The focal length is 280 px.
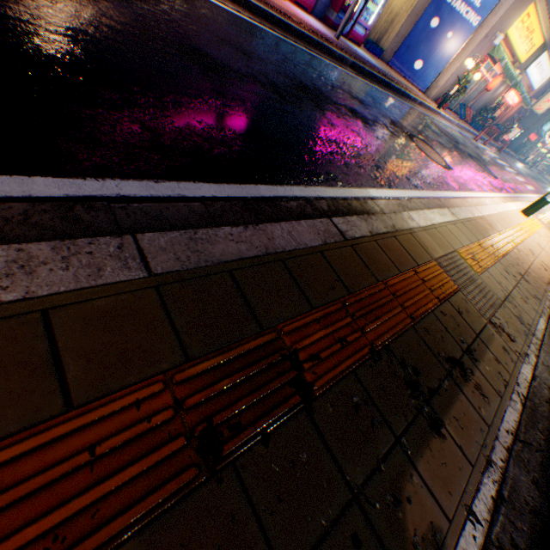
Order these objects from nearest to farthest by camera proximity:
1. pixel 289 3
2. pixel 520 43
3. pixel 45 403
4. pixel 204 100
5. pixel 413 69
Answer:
pixel 45 403
pixel 204 100
pixel 289 3
pixel 413 69
pixel 520 43

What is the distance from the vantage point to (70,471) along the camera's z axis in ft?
2.23

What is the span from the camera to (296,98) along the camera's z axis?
4207 mm

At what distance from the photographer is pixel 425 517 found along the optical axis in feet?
3.48

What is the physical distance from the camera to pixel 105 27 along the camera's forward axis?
2576mm

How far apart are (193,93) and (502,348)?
3.53 m

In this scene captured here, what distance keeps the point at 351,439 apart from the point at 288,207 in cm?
169

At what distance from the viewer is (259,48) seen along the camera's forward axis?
15.9ft

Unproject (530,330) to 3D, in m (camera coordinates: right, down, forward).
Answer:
(2.52, 0.55, 2.71)

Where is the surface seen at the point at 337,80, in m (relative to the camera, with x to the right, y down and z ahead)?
(1.52, -4.75, 6.71)

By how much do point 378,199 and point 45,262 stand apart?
129 inches

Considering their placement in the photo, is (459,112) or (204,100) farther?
(459,112)

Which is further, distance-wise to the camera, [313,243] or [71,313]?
[313,243]

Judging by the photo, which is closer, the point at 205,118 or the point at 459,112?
the point at 205,118

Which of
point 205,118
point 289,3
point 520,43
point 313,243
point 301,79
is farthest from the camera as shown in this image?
point 520,43

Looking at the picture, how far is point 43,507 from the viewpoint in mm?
629

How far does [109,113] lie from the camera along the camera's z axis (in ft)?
6.19

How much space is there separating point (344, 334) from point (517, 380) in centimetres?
161

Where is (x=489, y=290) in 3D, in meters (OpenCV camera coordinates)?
(2.19, 0.15, 2.81)

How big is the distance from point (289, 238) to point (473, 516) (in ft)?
5.07

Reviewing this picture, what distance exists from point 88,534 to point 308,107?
4849 mm

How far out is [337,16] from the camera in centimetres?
1106

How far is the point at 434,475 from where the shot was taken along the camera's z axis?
3.91 ft
